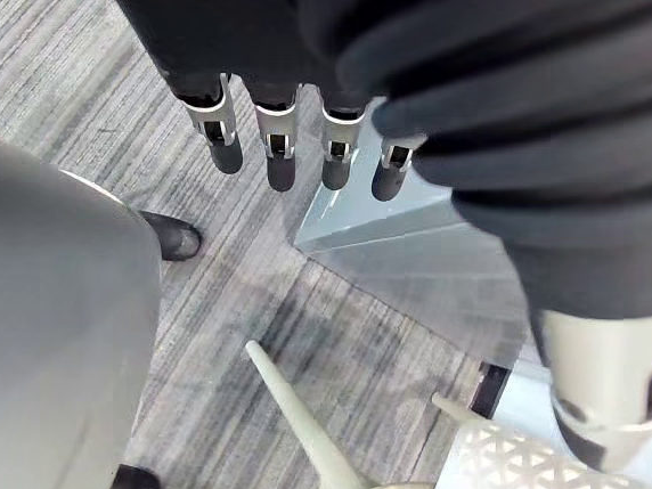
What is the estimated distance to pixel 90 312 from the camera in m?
0.115

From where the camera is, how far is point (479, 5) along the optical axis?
0.041 meters

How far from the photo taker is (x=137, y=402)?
0.139 meters

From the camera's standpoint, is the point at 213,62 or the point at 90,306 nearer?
the point at 213,62

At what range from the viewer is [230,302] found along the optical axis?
54.8 cm

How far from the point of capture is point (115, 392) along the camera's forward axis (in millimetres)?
124

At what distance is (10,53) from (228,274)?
42.7 centimetres

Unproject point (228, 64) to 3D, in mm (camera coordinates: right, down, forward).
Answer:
(-23, -42, 82)

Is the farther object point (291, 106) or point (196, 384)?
point (196, 384)

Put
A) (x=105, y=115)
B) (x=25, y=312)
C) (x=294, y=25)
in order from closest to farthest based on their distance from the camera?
(x=294, y=25) → (x=25, y=312) → (x=105, y=115)

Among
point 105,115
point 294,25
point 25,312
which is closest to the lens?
point 294,25

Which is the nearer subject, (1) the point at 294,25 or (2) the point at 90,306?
(1) the point at 294,25

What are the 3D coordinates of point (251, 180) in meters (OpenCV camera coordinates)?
(-0.122, -0.104, 0.573)

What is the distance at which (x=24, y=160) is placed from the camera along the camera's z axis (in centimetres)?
11.9

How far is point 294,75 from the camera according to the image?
0.084 metres

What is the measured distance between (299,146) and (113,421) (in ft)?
1.751

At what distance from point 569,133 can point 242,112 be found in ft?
1.948

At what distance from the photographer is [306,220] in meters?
0.594

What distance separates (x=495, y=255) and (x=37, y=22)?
68.0 cm

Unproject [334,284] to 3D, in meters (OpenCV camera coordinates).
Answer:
(0.015, 0.070, 0.601)

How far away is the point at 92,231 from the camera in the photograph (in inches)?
4.92

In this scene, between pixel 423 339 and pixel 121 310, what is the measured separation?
0.599 metres

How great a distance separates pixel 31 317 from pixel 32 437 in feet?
0.106
